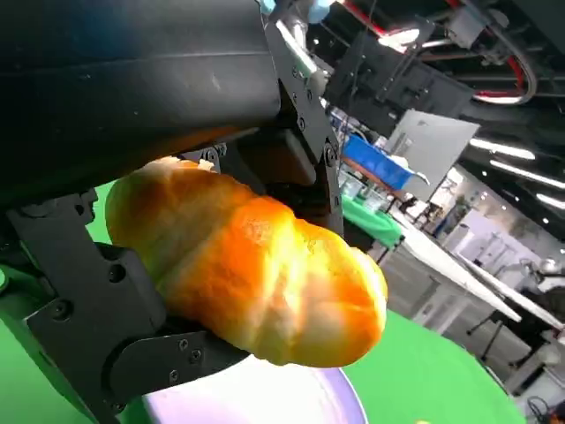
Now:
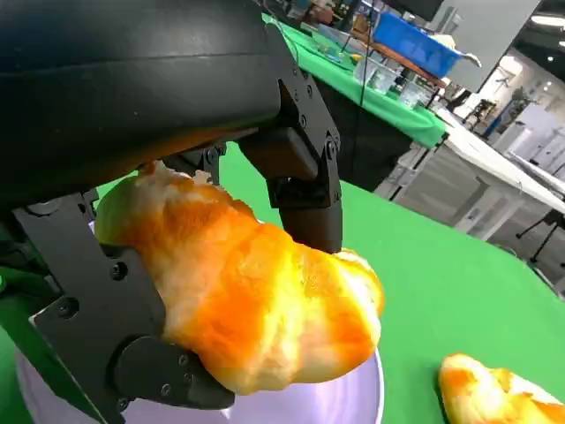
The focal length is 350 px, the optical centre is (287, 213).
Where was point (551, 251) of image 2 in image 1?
[498, 349]
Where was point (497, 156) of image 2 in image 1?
[445, 257]
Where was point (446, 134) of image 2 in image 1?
[402, 237]
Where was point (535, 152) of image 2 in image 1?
[478, 253]
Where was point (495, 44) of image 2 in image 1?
[440, 163]
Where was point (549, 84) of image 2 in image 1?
[485, 194]
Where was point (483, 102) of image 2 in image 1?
[431, 204]
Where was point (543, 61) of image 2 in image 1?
[479, 175]
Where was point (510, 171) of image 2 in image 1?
[457, 272]
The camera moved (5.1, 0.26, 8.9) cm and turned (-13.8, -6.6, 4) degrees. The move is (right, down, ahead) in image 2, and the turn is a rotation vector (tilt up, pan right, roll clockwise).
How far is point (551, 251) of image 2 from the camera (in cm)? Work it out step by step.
Same point in image 1: (498, 349)
Lens distortion: small
Without the rotation = (498, 349) rotated by (13.8, 6.6, -4) degrees = (549, 249)
Disparity in x = 549 - 551 = -2 px, too small to triangulate
Estimated depth ~ 322.1 cm
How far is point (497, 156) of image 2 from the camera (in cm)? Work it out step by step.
Same point in image 1: (445, 257)
Lens distortion: small
Without the rotation = (445, 257) rotated by (13.8, 6.6, -4) degrees = (497, 159)
Disparity in y = 159 - 156 = 3 px, too small to triangulate
Estimated depth ~ 135.0 cm
